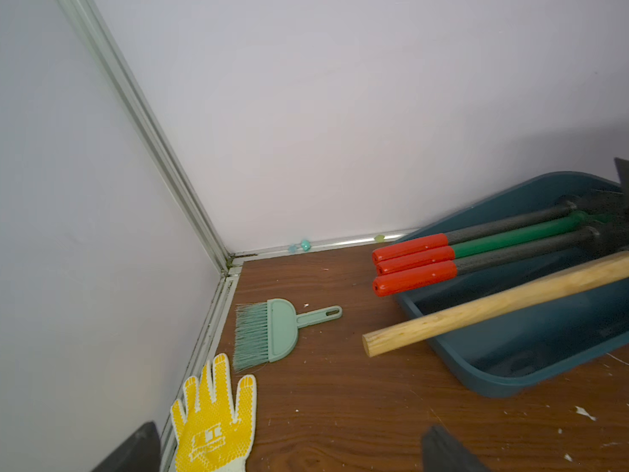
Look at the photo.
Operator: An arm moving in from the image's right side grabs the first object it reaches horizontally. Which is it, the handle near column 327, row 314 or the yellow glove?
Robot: the handle
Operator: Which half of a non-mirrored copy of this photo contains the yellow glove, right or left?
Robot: left
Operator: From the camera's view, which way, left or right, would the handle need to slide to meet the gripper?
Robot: left
